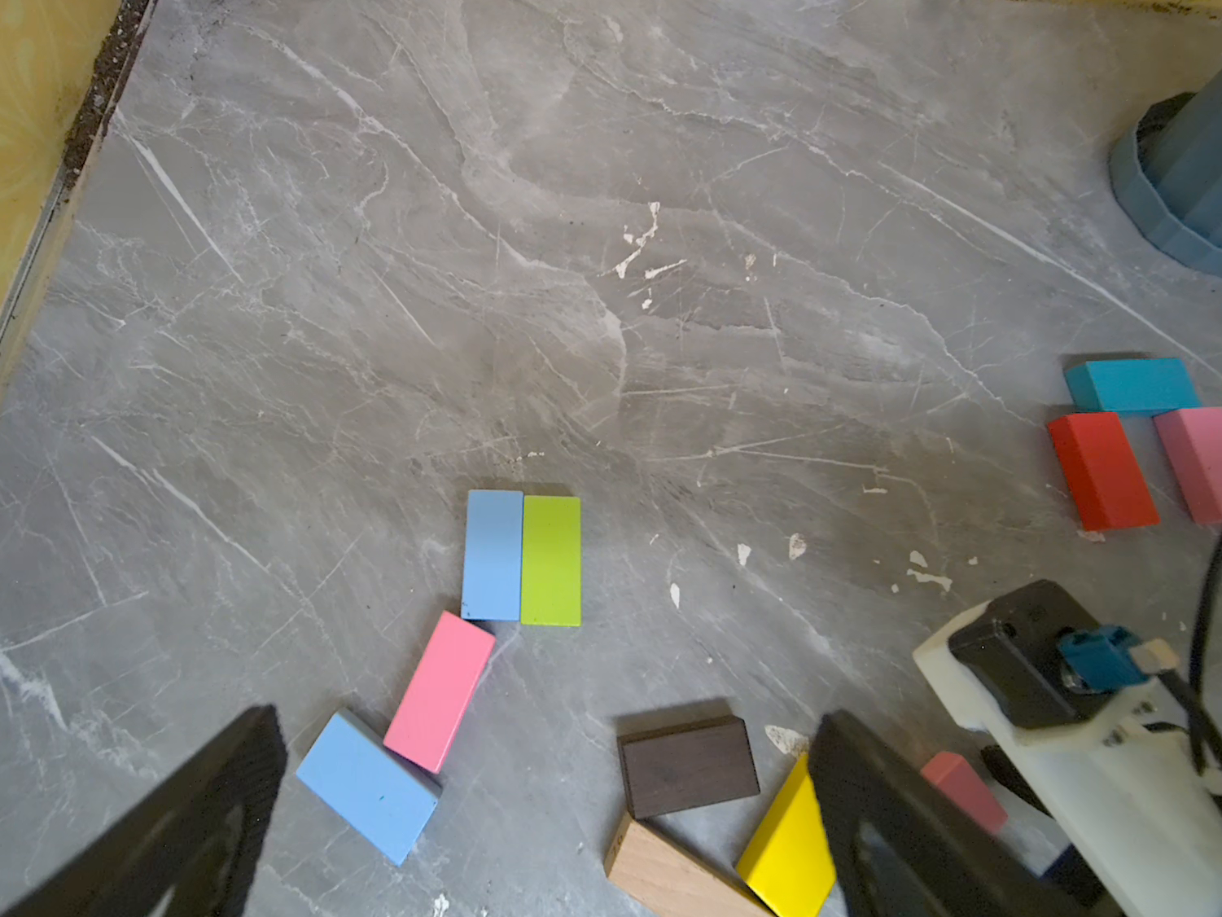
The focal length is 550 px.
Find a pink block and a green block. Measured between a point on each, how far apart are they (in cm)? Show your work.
Pink block: pixel (438, 692), depth ≈ 25.5 cm
Green block: pixel (550, 561), depth ≈ 27.5 cm
Gap in the image plane ≈ 7.5 cm
Depth gap = 27.5 − 25.5 = 2.0 cm
Distance = √(gap in the image plane² + depth gap²) = √(7.5² + 2.0²) = 7.8 cm
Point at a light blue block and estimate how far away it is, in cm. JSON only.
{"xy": [367, 787], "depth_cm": 24.3}
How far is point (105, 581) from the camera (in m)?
0.28
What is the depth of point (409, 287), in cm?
33.8
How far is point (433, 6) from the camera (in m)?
0.41
